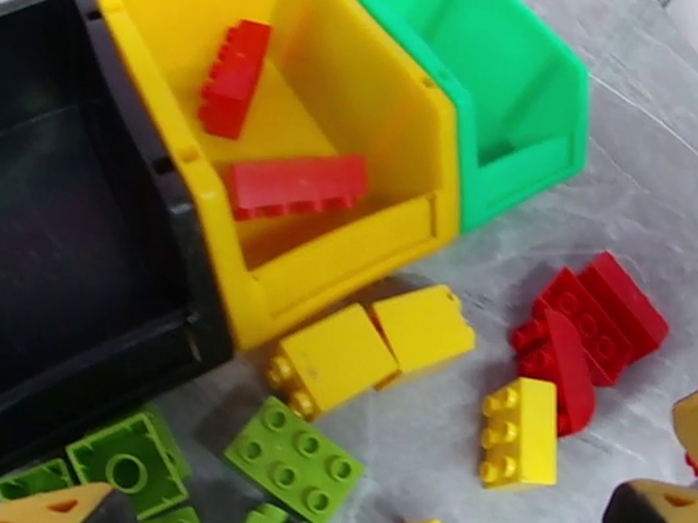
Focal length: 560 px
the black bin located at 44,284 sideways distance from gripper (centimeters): 14.7 left
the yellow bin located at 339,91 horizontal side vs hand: left
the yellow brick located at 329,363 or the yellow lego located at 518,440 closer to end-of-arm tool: yellow brick
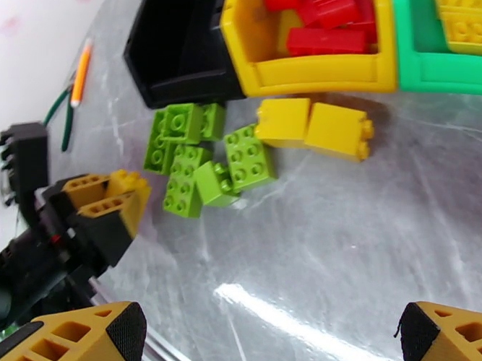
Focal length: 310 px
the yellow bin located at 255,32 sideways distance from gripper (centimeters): 1.4 left
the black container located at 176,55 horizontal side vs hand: left
